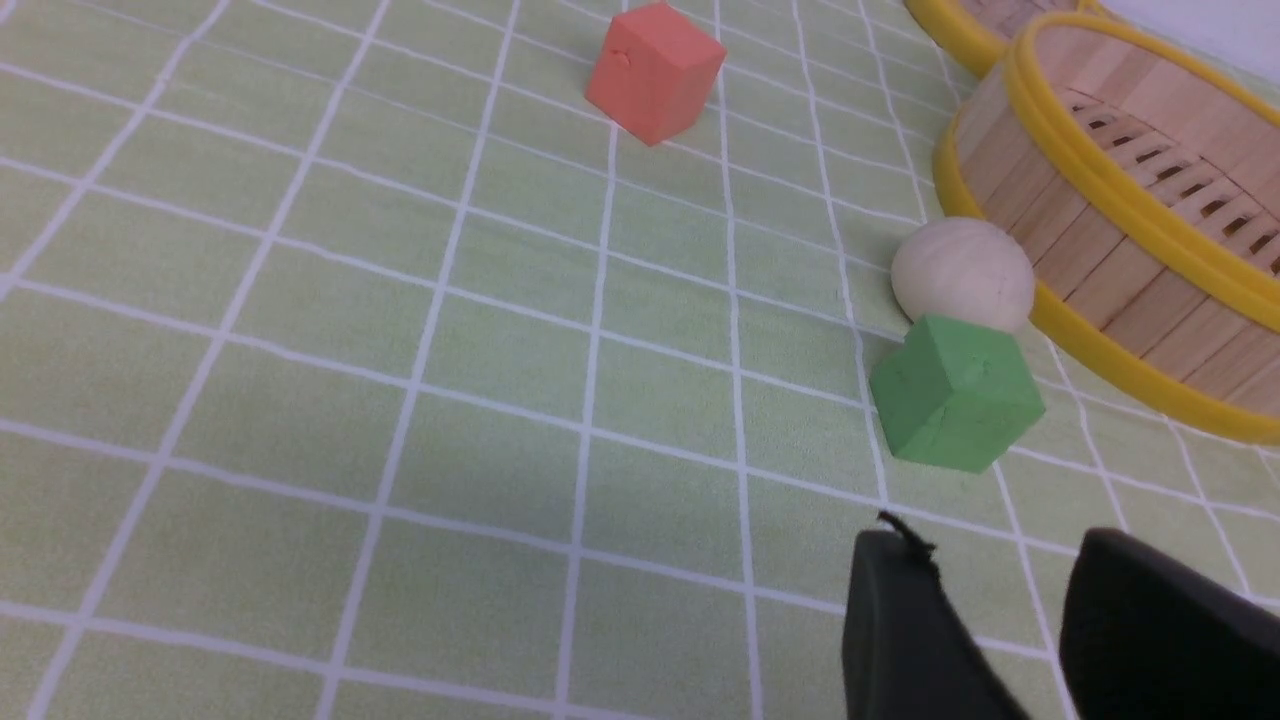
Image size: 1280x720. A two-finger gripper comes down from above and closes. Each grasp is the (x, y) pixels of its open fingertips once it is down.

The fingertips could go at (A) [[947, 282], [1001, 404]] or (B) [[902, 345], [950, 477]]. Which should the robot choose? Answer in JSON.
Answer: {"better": "B", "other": "slips"}

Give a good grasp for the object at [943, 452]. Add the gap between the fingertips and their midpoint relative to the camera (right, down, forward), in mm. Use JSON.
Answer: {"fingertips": [[861, 313], [985, 515]], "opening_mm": 82, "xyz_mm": [89, 11, 295]}

